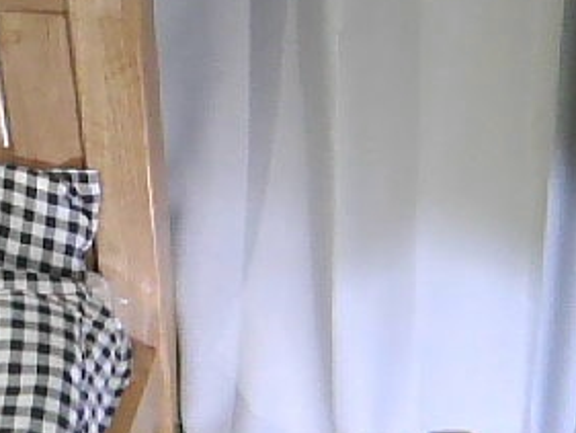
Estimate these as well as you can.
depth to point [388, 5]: 984 millimeters
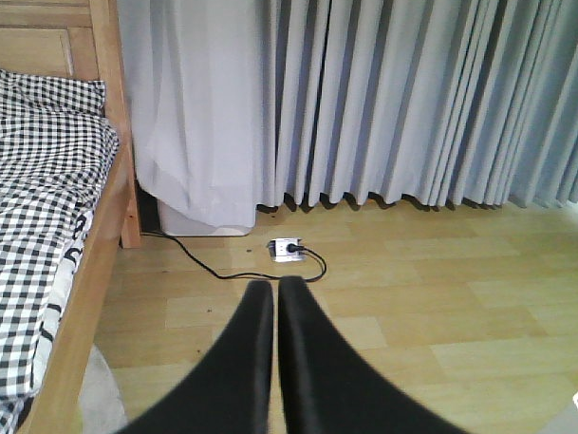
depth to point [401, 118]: 1793 millimeters
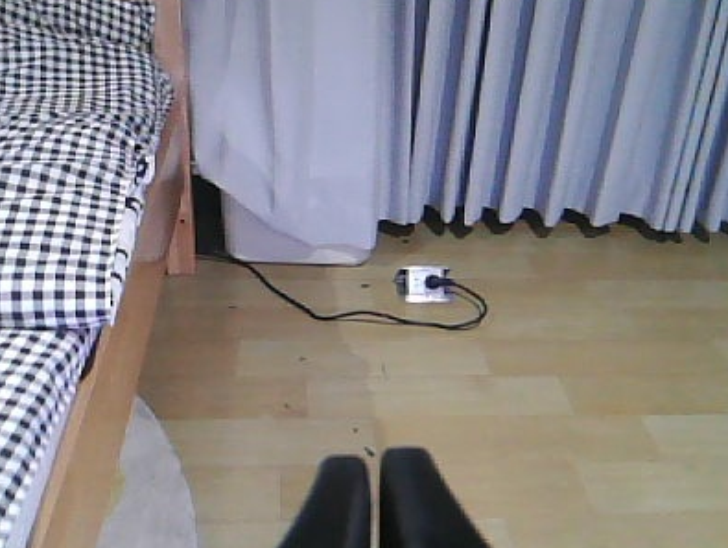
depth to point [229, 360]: 1748 millimeters
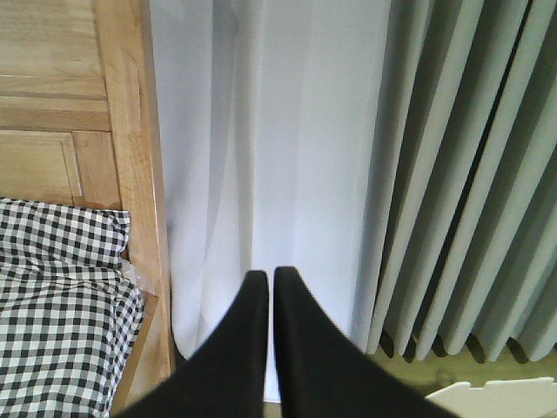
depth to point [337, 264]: 919 millimeters
